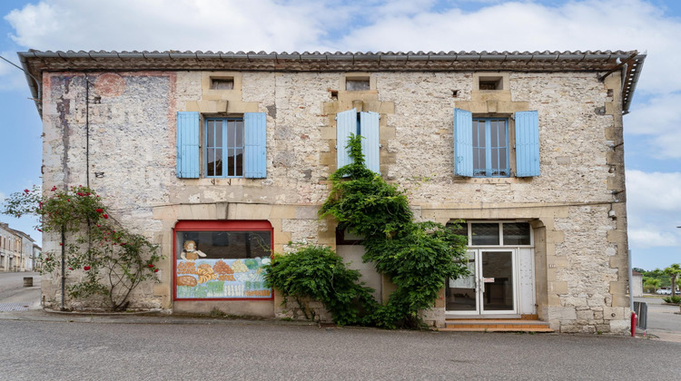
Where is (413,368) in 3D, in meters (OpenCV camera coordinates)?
(0.92, 2.25, 5.66)

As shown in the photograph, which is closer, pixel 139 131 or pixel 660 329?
pixel 139 131

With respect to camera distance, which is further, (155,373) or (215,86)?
(215,86)

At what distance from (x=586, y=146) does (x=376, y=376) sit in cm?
695

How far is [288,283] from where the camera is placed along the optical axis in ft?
27.1

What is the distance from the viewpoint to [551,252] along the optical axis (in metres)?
9.16

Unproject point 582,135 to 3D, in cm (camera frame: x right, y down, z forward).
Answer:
(505, -115, 936)

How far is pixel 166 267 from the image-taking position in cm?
893

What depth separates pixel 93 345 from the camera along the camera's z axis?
6219mm

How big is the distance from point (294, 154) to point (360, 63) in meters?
2.33

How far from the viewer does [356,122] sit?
30.1 feet

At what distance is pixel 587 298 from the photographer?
909 centimetres

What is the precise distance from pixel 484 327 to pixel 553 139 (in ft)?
13.5

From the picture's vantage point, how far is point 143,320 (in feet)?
26.9

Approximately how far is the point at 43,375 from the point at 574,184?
30.9 feet

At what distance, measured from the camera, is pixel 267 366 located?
5445 millimetres

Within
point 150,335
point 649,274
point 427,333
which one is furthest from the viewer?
point 649,274

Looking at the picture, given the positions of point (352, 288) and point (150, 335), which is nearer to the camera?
point (150, 335)

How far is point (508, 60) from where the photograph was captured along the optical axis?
9.27 metres

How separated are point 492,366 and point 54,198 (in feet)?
27.8

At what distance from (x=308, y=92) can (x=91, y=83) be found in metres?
4.43

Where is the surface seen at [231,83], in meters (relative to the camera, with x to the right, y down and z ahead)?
(-2.31, -2.25, 9.46)

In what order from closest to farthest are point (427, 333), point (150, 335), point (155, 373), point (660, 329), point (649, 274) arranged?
1. point (155, 373)
2. point (150, 335)
3. point (427, 333)
4. point (660, 329)
5. point (649, 274)
